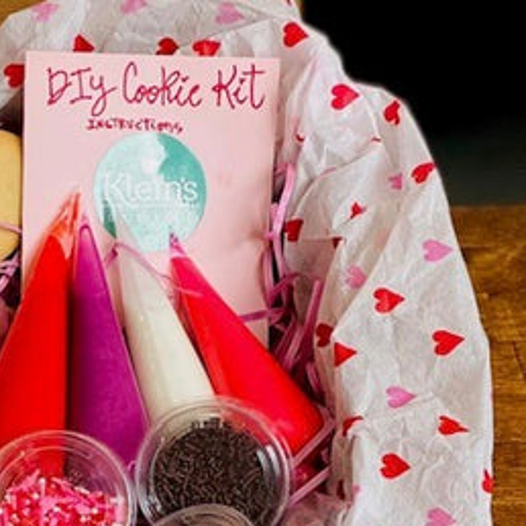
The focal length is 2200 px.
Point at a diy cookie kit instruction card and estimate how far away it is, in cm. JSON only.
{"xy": [158, 155], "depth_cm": 95.9}
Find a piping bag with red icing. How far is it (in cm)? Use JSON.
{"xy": [31, 349], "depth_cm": 91.5}
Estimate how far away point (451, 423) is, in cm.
84.2
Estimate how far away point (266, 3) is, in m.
0.95
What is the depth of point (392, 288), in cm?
87.6
